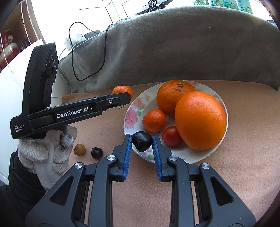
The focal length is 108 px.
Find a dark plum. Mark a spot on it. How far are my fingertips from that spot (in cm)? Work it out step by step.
Where the fingertips would meet: at (141, 140), depth ≈ 12.9 cm
Dark plum: at (141, 141), depth ≈ 11.5 cm
Ahead = object depth - fingertip depth = 11.5 - 12.9 = -1.4 cm
Right of the fingertips ≈ 0.0 cm
Down from the fingertips ≈ -0.3 cm
Total distance = √(ahead² + right² + down²) = √((-1.4)² + 0.0² + (-0.3)²) = 1.4 cm
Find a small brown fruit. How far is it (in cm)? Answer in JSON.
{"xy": [80, 149], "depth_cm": 19.8}
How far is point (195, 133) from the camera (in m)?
0.10
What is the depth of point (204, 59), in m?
0.18
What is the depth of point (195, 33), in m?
0.15
